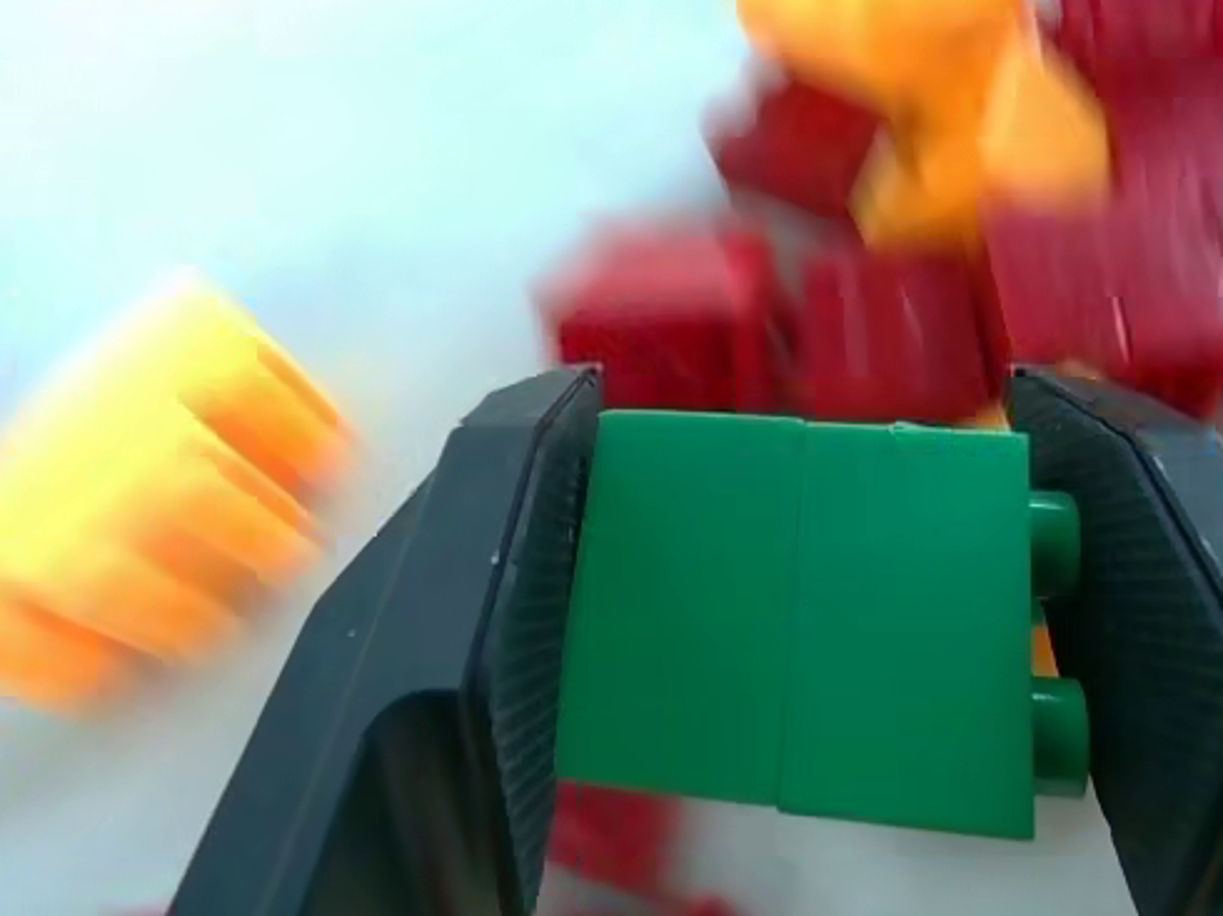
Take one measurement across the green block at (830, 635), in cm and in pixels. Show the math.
True size ≈ 3.2 cm
Edge pixels: (817, 815), (846, 422)
Size in pixels = √((846 - 817)² + (815 - 422)²) = 394 px
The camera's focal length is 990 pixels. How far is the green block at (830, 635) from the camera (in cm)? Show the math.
Distance from the camera = focal length · true size / size in pixels = 990 · 3.2 / 394 = 8.0 cm
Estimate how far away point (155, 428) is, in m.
0.150
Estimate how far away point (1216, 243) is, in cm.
14.3
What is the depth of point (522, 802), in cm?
6.8
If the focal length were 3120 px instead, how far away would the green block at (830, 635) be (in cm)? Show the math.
Distance from the camera = focal length · true size / size in pixels = 3120 · 3.2 / 394 = 25.3 cm
